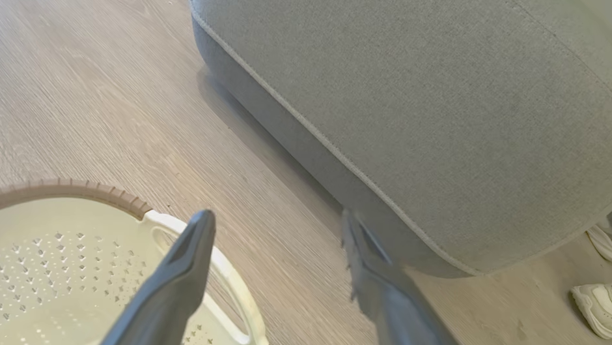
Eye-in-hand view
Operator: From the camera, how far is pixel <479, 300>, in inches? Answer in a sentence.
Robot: Pixel <479, 300> has a depth from the camera of 21.9 in.
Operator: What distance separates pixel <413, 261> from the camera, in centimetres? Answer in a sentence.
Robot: Seen from the camera, pixel <413, 261> lies at a depth of 43.2 cm.
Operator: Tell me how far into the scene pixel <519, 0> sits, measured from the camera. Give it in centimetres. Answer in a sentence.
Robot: In this image, the depth of pixel <519, 0> is roughly 28.1 cm.
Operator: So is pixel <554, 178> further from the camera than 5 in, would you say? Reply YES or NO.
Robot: YES
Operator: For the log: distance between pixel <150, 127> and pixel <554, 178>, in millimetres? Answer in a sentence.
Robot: Pixel <150, 127> and pixel <554, 178> sit about 479 mm from each other.
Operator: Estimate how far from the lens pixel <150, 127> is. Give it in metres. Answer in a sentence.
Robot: Measured from the camera, pixel <150, 127> is 0.444 m away.
